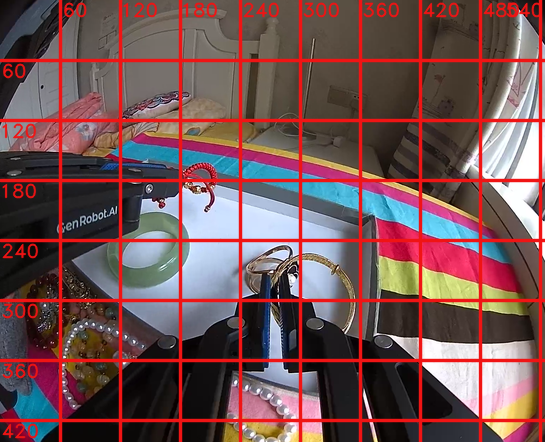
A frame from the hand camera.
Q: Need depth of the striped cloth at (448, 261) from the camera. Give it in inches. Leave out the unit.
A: 8.1
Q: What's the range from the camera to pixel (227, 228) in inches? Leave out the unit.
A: 8.3
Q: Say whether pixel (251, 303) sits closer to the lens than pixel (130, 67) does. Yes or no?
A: yes
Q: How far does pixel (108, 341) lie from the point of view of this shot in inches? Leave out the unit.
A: 4.1
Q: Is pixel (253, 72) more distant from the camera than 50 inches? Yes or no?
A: no
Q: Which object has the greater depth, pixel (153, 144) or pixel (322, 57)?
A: pixel (322, 57)
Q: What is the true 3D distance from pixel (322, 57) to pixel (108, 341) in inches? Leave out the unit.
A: 43.6
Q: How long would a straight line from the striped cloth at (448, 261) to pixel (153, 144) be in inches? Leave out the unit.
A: 20.9
